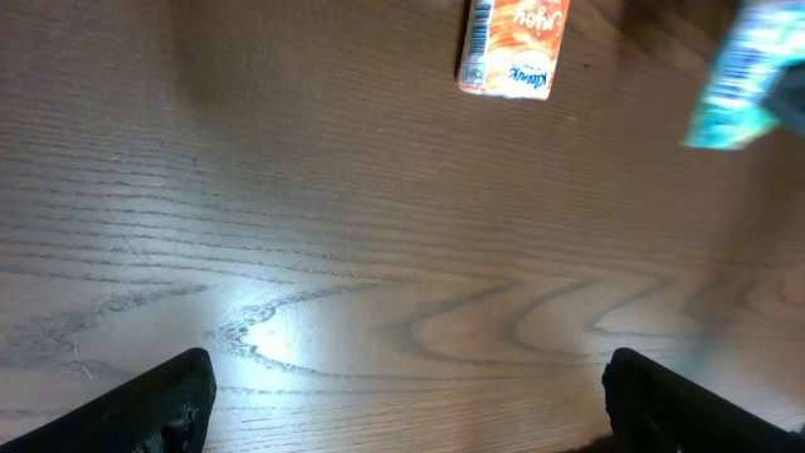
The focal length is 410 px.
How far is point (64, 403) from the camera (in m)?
0.220
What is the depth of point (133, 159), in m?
0.197
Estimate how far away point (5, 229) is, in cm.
18.6
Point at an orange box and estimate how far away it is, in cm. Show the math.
Pixel: (516, 27)
Edge pixels: (465, 36), (557, 53)
Size in pixels = √((557 - 465)² + (53 - 36)²) = 94 px
Physical size ≈ 5.3 cm
Depth = focal length × physical size / size in pixels = 410 × 5.3 / 94 = 23.1 cm
